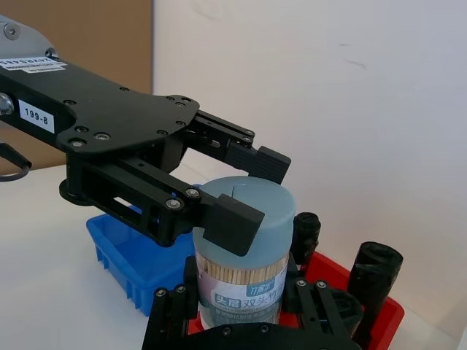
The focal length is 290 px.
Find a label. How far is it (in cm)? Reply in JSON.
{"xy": [241, 296], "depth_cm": 12.1}
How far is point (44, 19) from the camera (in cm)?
62.1
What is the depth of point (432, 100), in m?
0.381
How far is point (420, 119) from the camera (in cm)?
39.5
